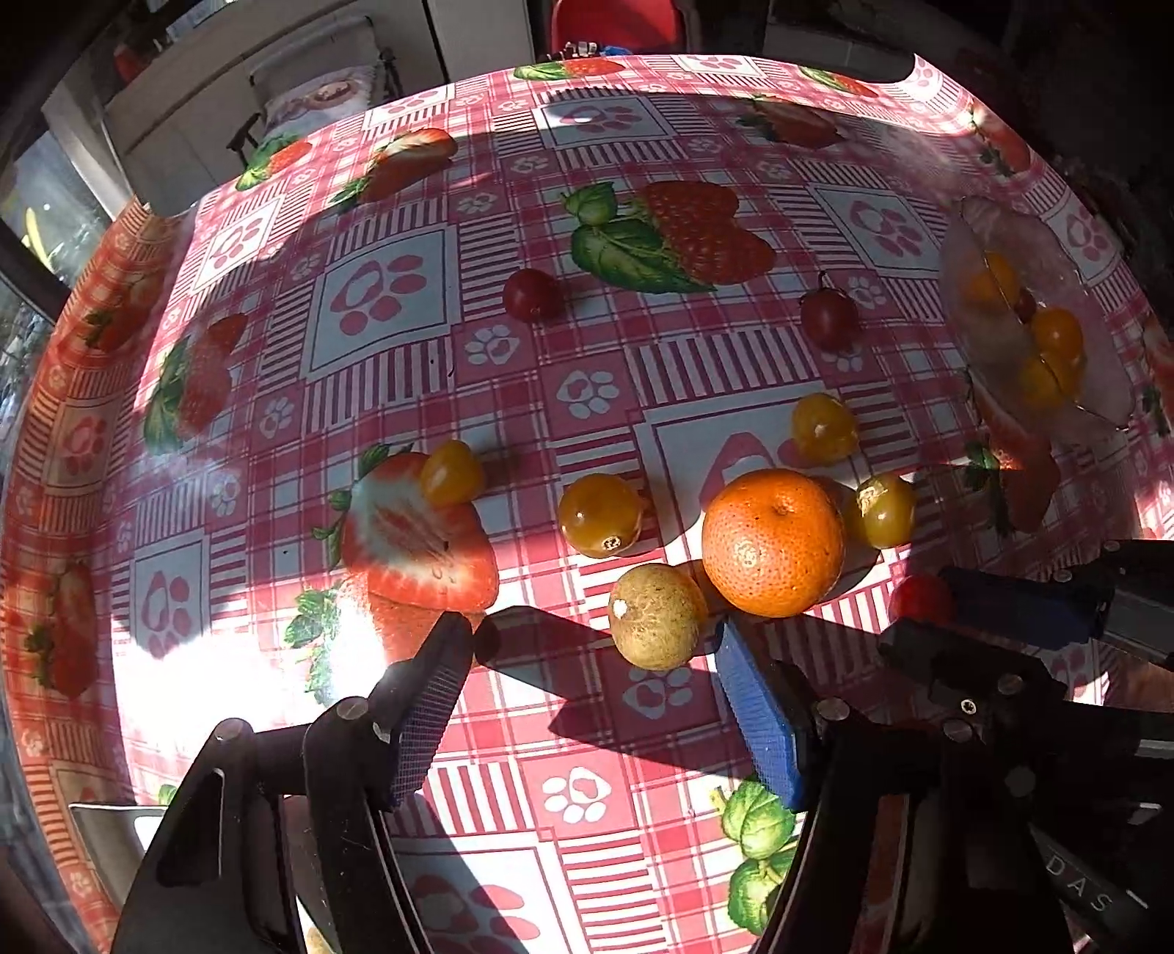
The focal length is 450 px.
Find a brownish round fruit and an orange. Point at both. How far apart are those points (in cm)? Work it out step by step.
Brownish round fruit: at (656, 616), depth ≈ 10.6 cm
Orange: at (773, 541), depth ≈ 9.9 cm
Difference across the image ≈ 3.2 cm
Depth difference = 10.6 - 9.9 = 0.7 cm
Straight-line distance = sqrt(difference across the image^2 + depth difference^2) = sqrt(3.2^2 + 0.7^2) = 3.3 cm
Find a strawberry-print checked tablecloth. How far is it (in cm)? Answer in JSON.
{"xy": [382, 292], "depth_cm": 16.6}
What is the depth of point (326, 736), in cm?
6.5
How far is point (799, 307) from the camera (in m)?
0.15
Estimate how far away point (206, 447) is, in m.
0.15
